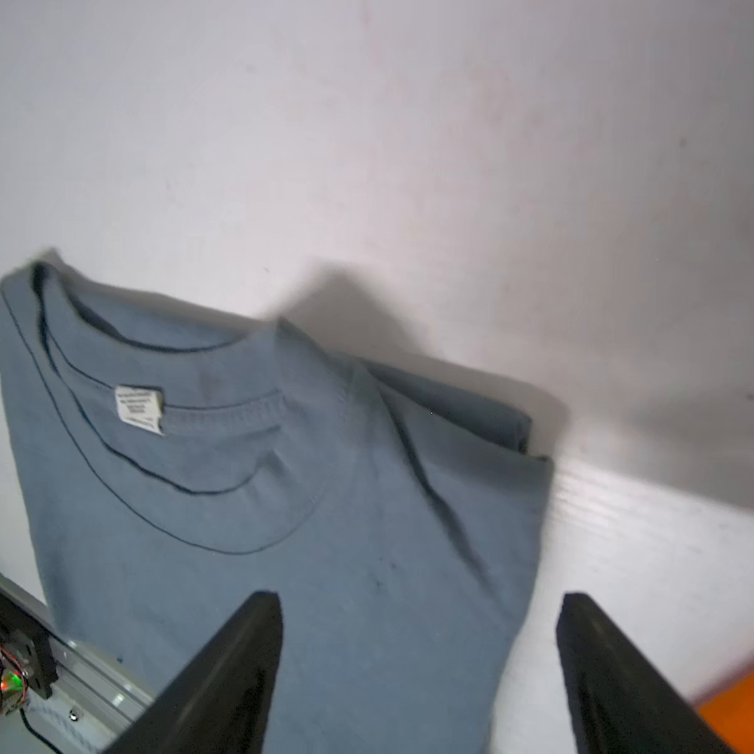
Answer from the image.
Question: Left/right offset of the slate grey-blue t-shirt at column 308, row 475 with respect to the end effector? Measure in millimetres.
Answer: 36 millimetres left to line up with the slate grey-blue t-shirt at column 308, row 475.

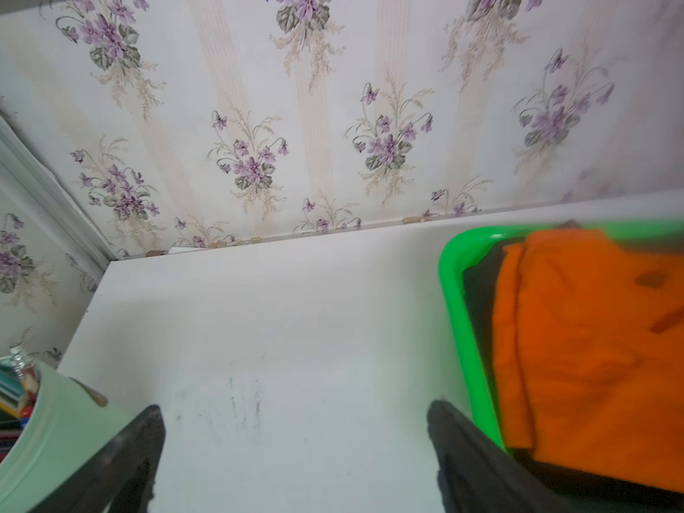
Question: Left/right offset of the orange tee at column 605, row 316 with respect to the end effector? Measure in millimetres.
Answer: 291 millimetres right to line up with the orange tee at column 605, row 316.

